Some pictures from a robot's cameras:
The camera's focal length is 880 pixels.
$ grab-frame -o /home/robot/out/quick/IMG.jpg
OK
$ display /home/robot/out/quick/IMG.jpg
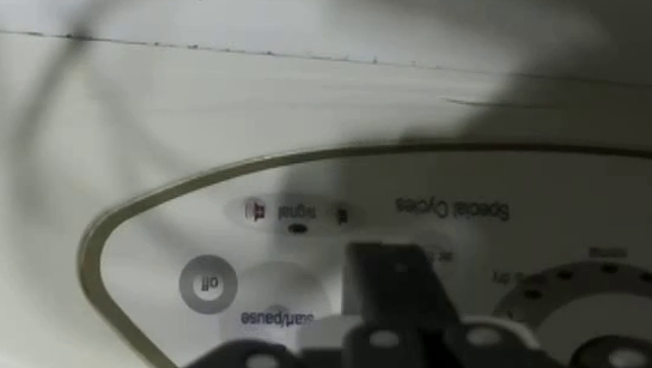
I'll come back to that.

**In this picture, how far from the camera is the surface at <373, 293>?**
approximately 14.7 cm

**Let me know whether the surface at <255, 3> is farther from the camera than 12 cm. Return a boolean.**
true

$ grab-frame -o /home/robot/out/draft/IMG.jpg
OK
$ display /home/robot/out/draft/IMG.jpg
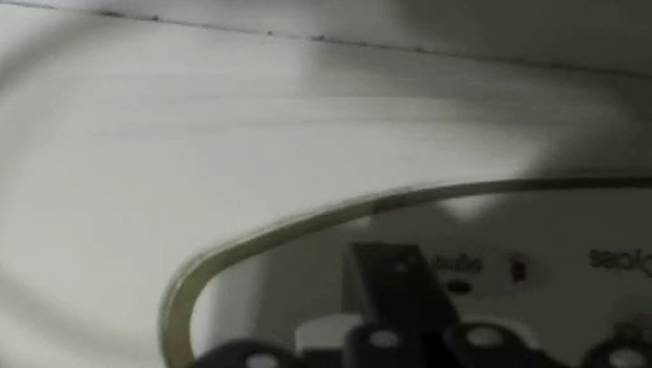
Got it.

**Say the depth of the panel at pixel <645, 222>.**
approximately 23.0 cm

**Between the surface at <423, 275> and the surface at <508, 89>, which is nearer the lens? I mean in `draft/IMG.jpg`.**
the surface at <423, 275>

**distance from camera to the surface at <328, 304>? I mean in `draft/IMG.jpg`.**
approximately 20.3 cm

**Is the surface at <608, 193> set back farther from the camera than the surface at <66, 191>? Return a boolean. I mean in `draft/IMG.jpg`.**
true

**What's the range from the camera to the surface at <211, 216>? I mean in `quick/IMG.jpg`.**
approximately 27.8 cm

